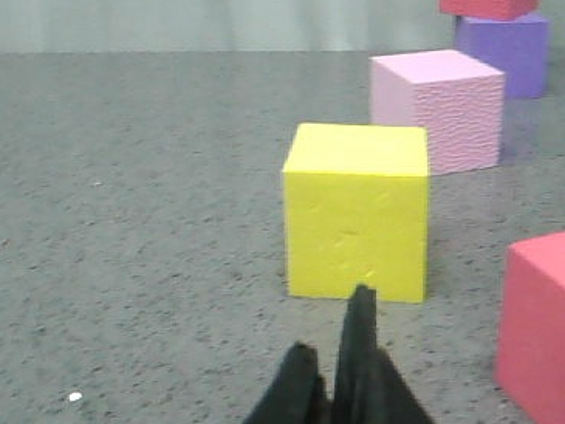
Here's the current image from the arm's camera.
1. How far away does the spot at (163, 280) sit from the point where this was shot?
~35.5 cm
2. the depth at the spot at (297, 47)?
~74.4 cm
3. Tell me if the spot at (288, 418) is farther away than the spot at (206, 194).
no
